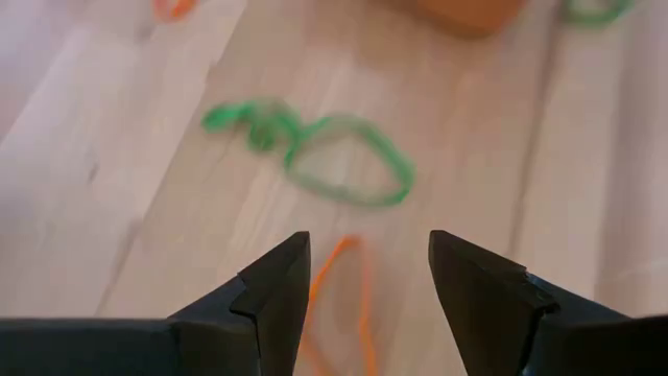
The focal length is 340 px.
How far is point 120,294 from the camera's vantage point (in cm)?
16.6

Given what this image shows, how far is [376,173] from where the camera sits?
0.186 metres

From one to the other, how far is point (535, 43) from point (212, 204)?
21.8 centimetres

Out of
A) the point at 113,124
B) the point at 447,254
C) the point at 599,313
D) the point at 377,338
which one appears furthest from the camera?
the point at 113,124

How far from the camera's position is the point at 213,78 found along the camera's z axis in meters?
0.198

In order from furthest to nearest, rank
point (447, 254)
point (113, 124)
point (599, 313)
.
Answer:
point (113, 124) > point (447, 254) > point (599, 313)

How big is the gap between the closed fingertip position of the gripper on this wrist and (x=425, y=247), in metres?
0.077

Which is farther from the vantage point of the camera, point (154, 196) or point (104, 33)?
point (104, 33)

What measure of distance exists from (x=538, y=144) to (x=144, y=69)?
23.4cm

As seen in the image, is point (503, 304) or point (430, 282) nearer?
point (503, 304)

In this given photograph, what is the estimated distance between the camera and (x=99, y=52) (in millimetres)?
200

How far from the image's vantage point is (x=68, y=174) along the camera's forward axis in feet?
0.593

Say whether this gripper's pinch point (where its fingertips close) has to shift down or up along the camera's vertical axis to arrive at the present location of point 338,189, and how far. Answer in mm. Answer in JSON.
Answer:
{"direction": "up", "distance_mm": 20}

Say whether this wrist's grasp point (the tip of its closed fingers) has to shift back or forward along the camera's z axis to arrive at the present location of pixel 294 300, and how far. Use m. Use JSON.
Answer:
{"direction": "back", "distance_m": 0.022}

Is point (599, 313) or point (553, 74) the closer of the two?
point (599, 313)

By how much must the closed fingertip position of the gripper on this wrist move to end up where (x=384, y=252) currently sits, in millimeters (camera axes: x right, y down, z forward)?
(15, 13, 66)

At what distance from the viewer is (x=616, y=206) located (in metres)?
0.185

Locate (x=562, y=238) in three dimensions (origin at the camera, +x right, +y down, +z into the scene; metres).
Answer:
(0.121, 0.025, 0.180)

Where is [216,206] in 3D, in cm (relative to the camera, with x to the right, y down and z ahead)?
(-6.4, 0.8, 17.9)

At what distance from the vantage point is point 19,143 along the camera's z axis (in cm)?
18.4

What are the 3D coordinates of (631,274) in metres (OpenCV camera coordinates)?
(0.155, 0.044, 0.176)

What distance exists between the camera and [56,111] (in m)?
0.190

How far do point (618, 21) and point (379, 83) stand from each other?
0.164m

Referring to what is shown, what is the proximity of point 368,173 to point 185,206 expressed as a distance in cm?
10.0

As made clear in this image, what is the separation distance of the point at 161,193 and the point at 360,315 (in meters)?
0.122

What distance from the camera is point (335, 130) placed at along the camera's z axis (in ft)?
0.630

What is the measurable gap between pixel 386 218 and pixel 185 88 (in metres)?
0.138
